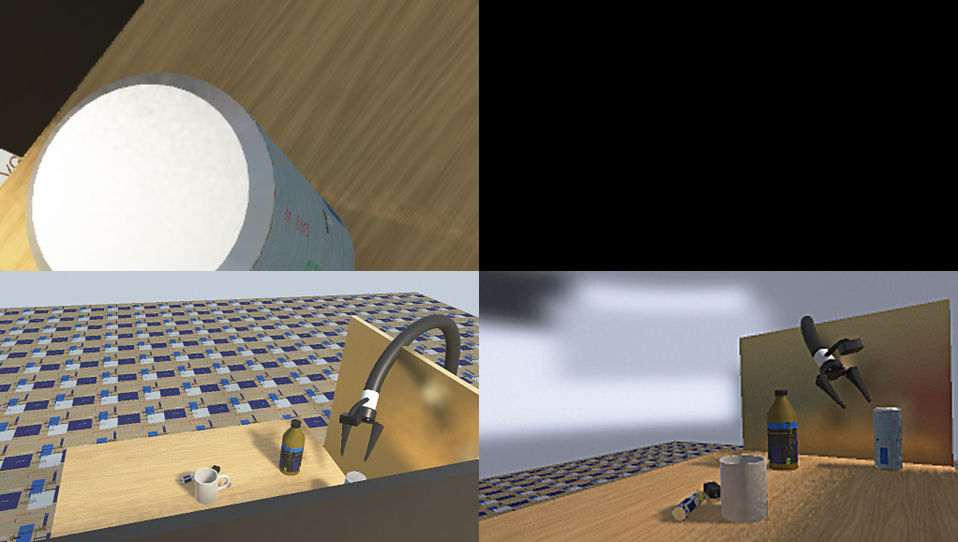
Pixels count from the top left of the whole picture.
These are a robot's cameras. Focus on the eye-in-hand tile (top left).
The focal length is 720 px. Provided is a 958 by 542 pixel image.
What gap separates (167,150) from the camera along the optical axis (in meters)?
0.142

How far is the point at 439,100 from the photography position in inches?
10.47

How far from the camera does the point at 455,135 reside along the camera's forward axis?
0.261 meters

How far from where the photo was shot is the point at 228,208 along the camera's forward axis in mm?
136

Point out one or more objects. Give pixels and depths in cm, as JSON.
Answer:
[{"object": "can", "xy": [182, 216], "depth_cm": 13.8}]
